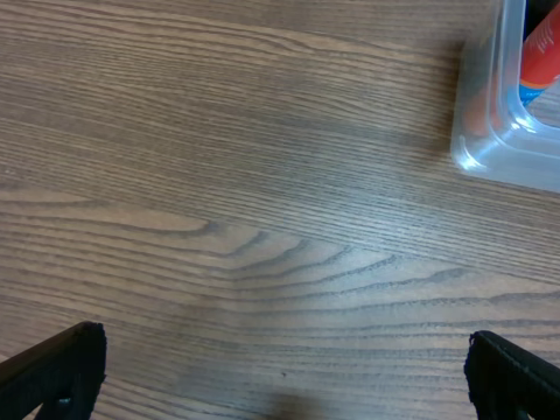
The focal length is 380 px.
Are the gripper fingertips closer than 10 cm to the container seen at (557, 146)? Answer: No
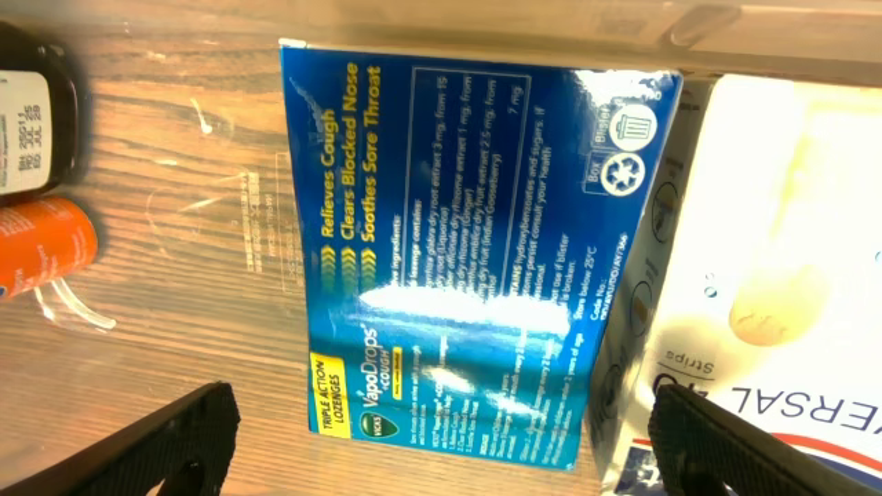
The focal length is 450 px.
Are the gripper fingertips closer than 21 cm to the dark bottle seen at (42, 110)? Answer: Yes
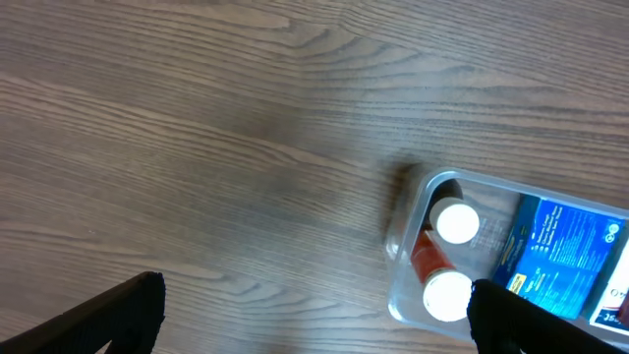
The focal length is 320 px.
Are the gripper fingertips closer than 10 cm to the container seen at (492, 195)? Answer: No
